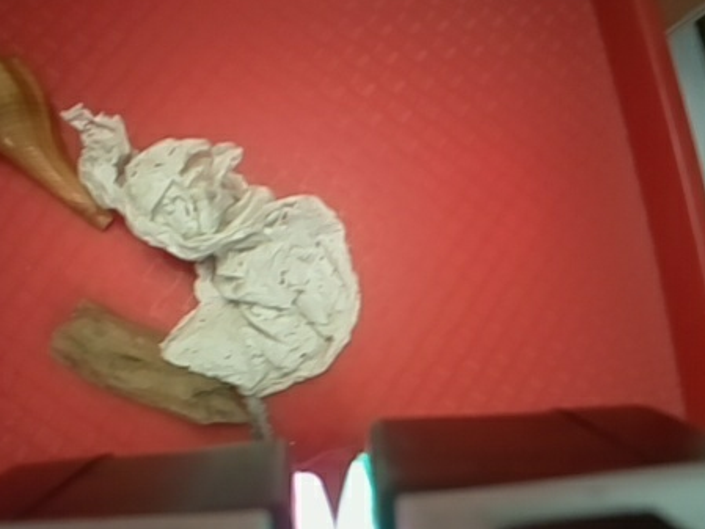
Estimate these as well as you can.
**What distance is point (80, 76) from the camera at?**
From the lens, point (80, 76) is about 16.6 cm away.

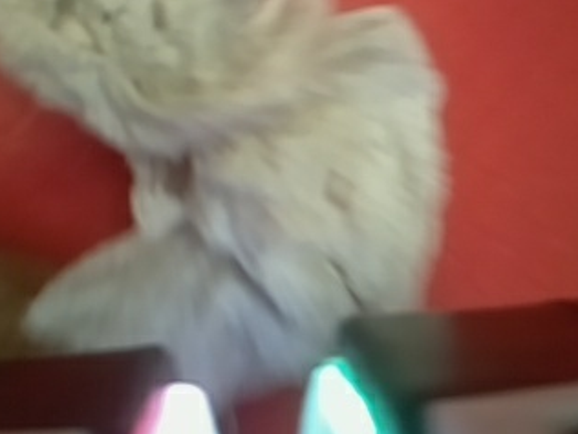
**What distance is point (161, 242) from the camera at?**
From the lens, point (161, 242) is about 8.4 cm away.

